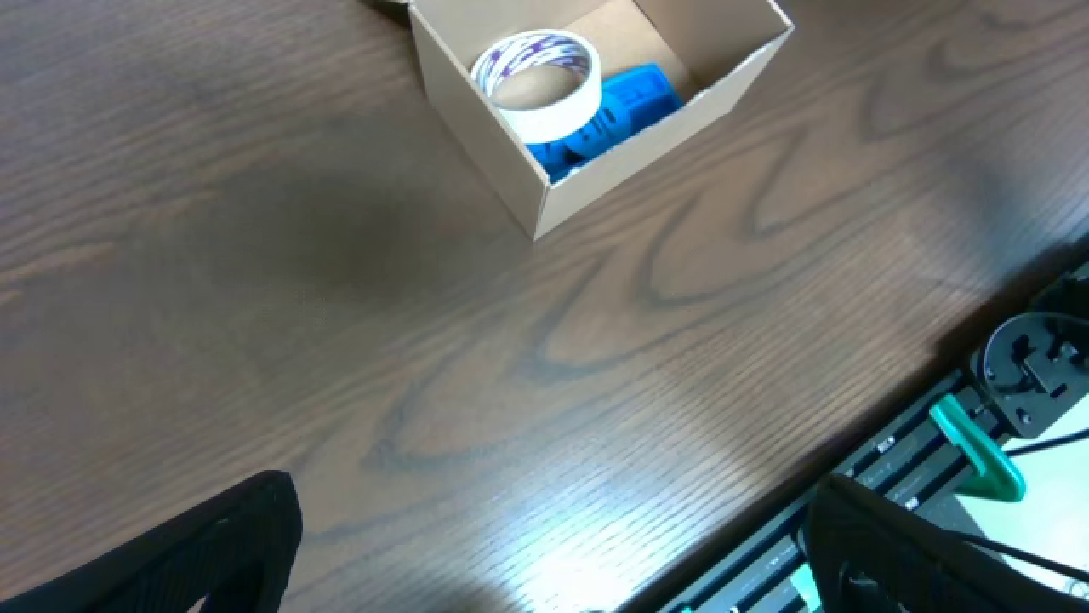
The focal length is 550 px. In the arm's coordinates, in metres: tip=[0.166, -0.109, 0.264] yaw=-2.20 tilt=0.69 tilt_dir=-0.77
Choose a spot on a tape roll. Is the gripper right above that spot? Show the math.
Tape roll: at (538, 48)
Where the gripper would land: (502, 453)
Offset right in the picture: about 0.019 m
Offset up in the picture: about 0.286 m
Picture right, in the arm's axes = (cos(yaw), sin(yaw)) = (cos(-2.20), sin(-2.20)) = (-0.589, -0.808)
Picture up, in the arm's axes = (-sin(yaw), cos(yaw)) = (0.808, -0.589)
Move = offset right * picture right + offset up * picture up = 0.019 * (-0.589, -0.808) + 0.286 * (0.808, -0.589) = (0.220, -0.184) m
New position = tip + move = (0.166, -0.109) + (0.220, -0.184) = (0.386, -0.293) m
Length of the move = sqrt(0.220^2 + (-0.184)^2) = 0.287 m
Lined up (within 0.02 m)? 0.287 >= 0.02, so no
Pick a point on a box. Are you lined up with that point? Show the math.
Box: at (712, 40)
Where the gripper would land: (502, 453)
Offset right in the picture: about 0.143 m
Offset up in the picture: about 0.288 m
Picture right, in the arm's axes = (cos(yaw), sin(yaw)) = (cos(-2.20), sin(-2.20)) = (-0.589, -0.808)
Picture up, in the arm's axes = (-sin(yaw), cos(yaw)) = (0.808, -0.589)
Move = offset right * picture right + offset up * picture up = 0.143 * (-0.589, -0.808) + 0.288 * (0.808, -0.589) = (0.148, -0.285) m
New position = tip + move = (0.166, -0.109) + (0.148, -0.285) = (0.314, -0.394) m
Length of the move = sqrt(0.148^2 + (-0.285)^2) = 0.321 m
Lined up (within 0.02 m)? 0.321 >= 0.02, so no
